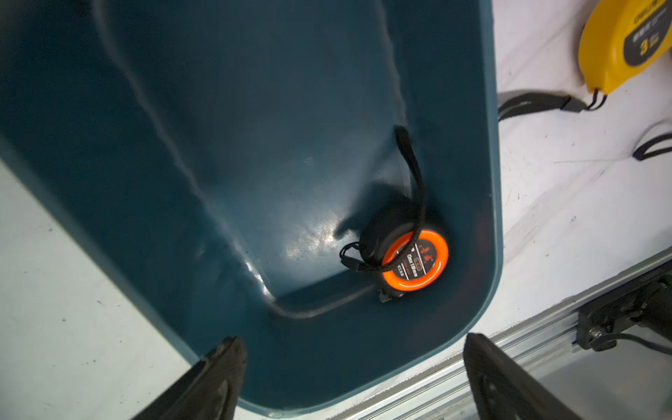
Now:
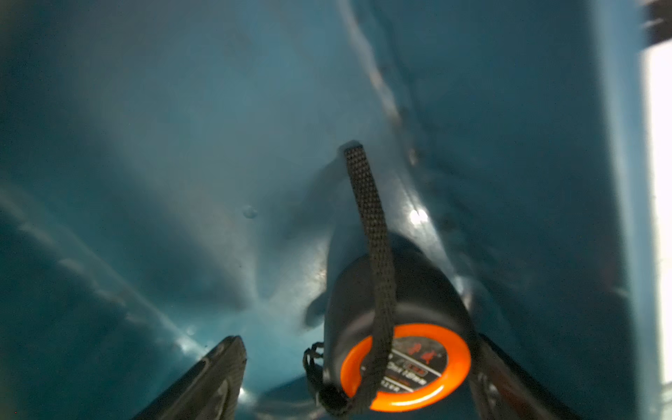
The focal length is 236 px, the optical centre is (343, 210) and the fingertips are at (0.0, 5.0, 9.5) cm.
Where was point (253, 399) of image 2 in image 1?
[272, 297]
